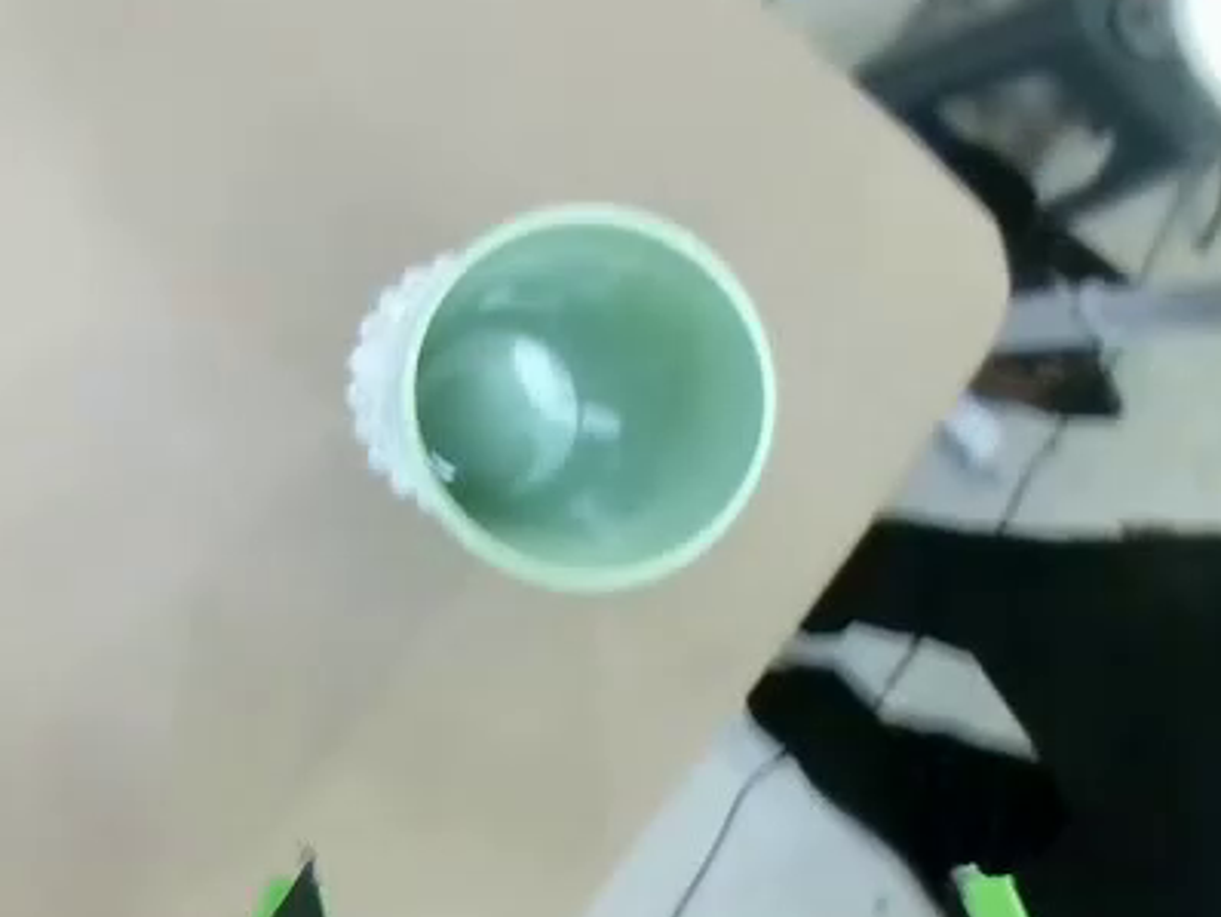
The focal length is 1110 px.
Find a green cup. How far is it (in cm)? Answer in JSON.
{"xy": [590, 391], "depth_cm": 39.4}
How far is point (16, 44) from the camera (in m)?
0.333
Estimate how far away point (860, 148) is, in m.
0.418
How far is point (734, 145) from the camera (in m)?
0.406
